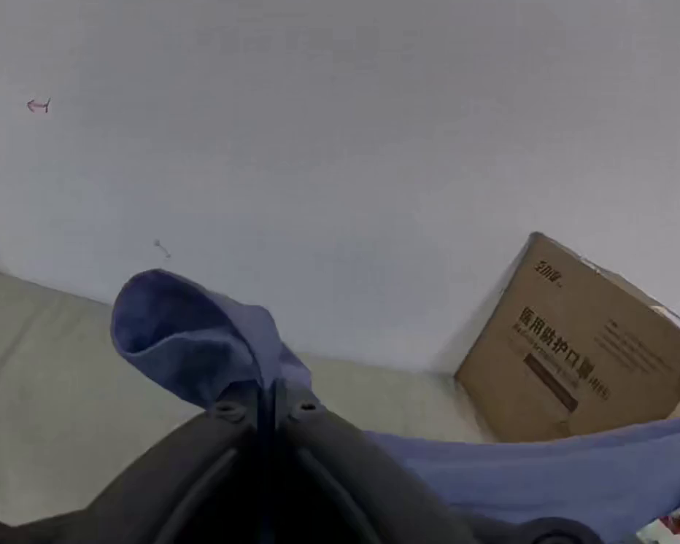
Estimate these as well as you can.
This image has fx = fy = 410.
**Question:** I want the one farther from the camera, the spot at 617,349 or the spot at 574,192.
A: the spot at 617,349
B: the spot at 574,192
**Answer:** B: the spot at 574,192

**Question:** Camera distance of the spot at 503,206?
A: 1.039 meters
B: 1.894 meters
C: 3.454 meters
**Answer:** A: 1.039 meters

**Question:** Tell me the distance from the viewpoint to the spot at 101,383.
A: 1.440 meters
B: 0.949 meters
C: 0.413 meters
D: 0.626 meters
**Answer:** D: 0.626 meters

